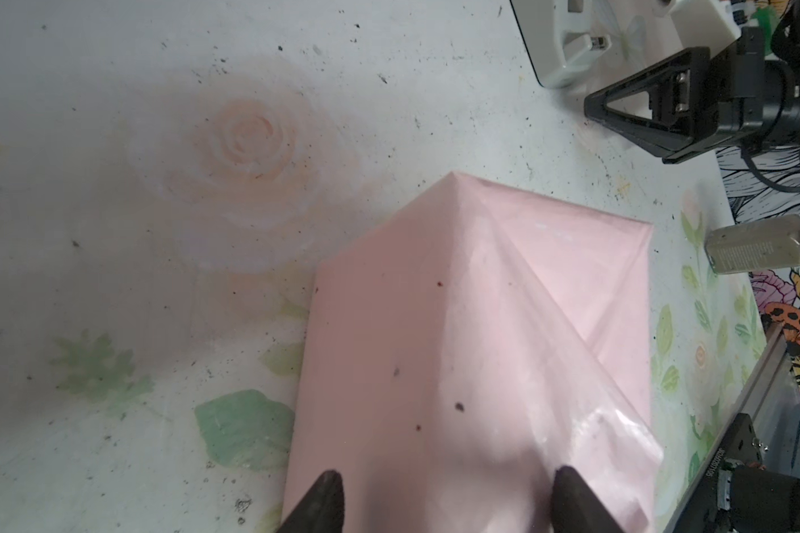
- Hey, is the pink paper @ (476, 374) within 4.7 centimetres of your fingertips right now?
- yep
